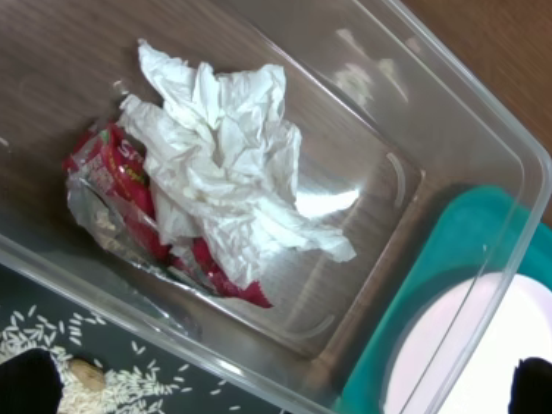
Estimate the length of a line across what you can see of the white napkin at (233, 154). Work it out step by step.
Physical span ~ 8.8 cm
Endpoints: (151, 187), (297, 129)
Span in pixels = sqrt((297 - 151)**2 + (187 - 129)**2) = 157 px
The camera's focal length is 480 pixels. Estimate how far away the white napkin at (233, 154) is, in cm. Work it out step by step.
Distance from the camera = focal length * physical span / span in pixels = 480 * 8.8 / 157 = 26.9 cm
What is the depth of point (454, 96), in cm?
25.8
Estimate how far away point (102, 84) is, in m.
0.272
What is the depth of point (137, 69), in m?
0.278
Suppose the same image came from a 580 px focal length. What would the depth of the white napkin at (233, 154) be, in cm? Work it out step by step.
Distance from the camera = focal length * physical span / span in pixels = 580 * 8.8 / 157 = 32.5 cm
